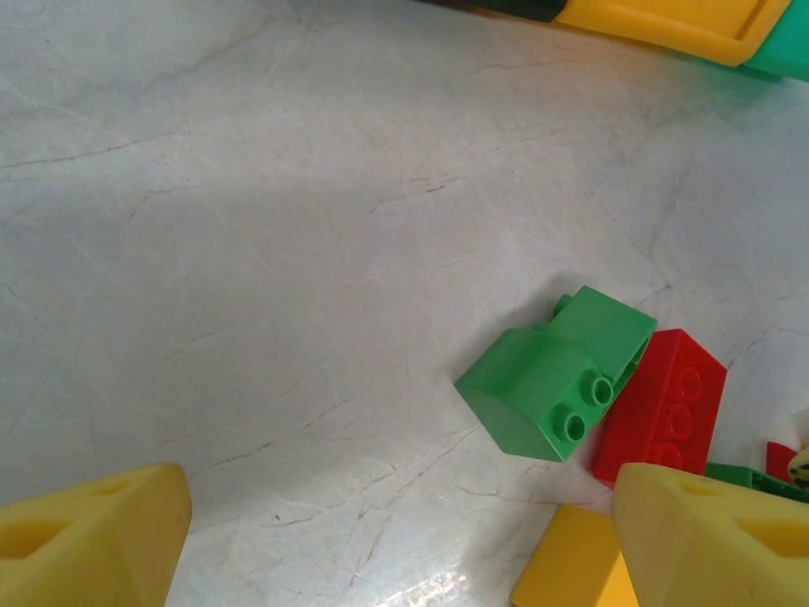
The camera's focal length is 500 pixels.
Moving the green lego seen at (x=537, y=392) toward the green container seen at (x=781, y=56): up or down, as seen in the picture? up
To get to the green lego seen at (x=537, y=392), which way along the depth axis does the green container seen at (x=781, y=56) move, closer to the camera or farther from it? closer
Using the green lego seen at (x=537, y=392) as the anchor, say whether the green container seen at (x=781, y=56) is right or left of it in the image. right
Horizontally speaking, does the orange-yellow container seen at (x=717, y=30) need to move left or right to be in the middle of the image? left
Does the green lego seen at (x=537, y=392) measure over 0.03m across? Yes.
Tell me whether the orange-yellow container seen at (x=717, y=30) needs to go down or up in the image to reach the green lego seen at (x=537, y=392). down
